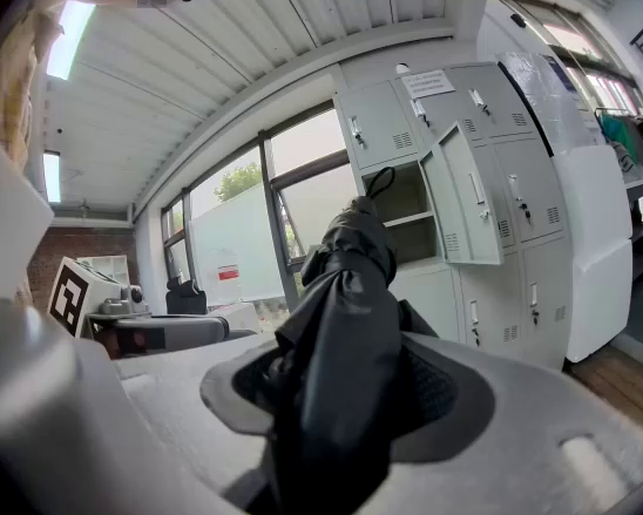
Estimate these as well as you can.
Estimate how far the spot at (x=360, y=153) lies from the spot at (x=292, y=283) in the physical scene.
54 in
Compare the spot at (x=365, y=345) with the spot at (x=444, y=174): which one is closer to the camera?
the spot at (x=365, y=345)
From this vantage point, how far off is the spot at (x=388, y=97)?
23 in
Of the spot at (x=272, y=325) and the spot at (x=360, y=153), which one is farther from the camera?
the spot at (x=272, y=325)
